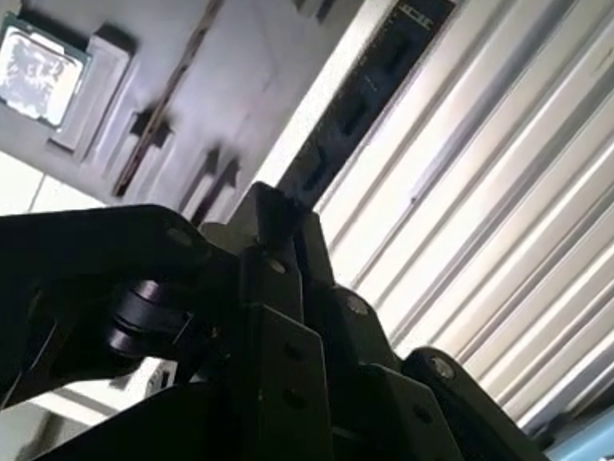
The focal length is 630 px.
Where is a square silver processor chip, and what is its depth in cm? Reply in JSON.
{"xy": [37, 71], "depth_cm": 26.0}
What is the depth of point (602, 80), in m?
0.274
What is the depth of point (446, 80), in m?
0.276
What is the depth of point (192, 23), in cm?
26.1
